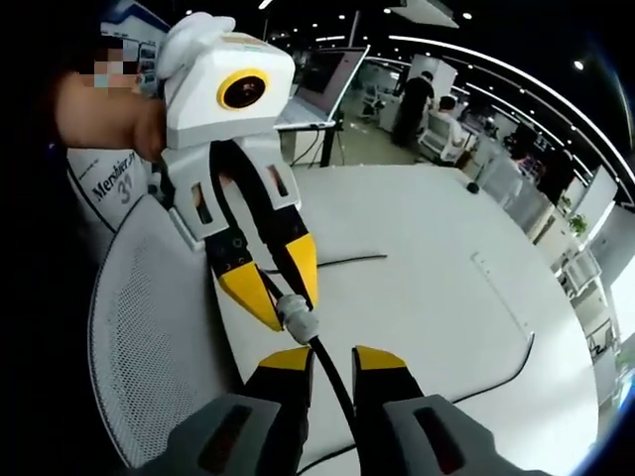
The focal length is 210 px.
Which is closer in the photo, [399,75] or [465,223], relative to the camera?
[465,223]

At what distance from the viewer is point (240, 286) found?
0.111 meters

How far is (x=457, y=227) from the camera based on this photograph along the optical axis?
540 millimetres

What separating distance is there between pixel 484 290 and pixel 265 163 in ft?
1.718

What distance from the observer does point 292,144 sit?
1824 mm

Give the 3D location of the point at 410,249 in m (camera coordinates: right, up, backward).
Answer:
(0.185, -0.007, -0.437)

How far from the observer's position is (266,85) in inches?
3.71

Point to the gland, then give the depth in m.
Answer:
[298, 316], 0.124 m

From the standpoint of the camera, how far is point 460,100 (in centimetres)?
310.2

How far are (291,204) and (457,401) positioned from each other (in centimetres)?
38.2

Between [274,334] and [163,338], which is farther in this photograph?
[274,334]

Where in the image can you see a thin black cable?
[332, 383]

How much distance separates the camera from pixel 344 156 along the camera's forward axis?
2.357 meters

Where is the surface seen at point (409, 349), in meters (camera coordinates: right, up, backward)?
(0.132, -0.164, -0.286)

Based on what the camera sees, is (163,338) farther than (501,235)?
No

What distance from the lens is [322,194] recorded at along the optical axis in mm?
511

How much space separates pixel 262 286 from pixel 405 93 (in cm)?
368.3

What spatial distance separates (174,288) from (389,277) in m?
0.362

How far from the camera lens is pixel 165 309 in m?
0.205
